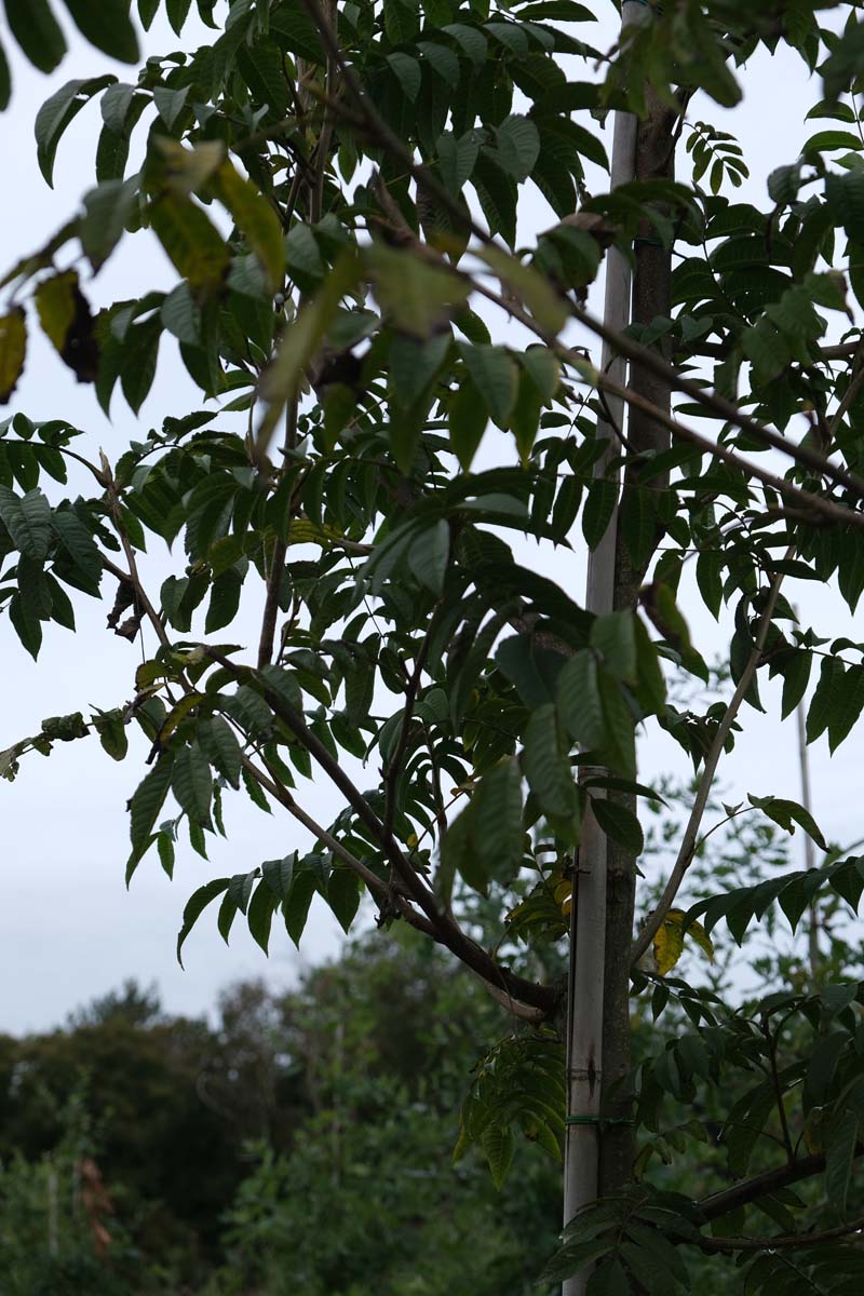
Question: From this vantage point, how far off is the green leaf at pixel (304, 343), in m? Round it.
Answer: Approximately 1.0 m.

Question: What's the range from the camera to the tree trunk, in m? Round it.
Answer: 1.7 m from the camera.

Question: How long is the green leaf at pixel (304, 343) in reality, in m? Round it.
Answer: I'd put the green leaf at pixel (304, 343) at 0.1 m.

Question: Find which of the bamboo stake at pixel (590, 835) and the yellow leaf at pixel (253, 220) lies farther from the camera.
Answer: I'd go with the bamboo stake.

